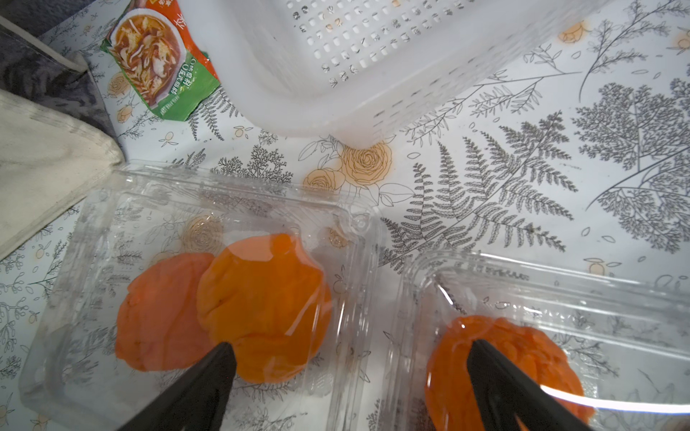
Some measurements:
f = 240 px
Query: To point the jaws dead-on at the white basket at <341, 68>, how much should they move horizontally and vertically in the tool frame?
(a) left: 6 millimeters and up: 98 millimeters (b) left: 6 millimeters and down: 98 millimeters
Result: a
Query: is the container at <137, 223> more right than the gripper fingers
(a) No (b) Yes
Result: a
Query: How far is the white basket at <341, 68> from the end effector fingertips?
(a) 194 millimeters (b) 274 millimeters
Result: a
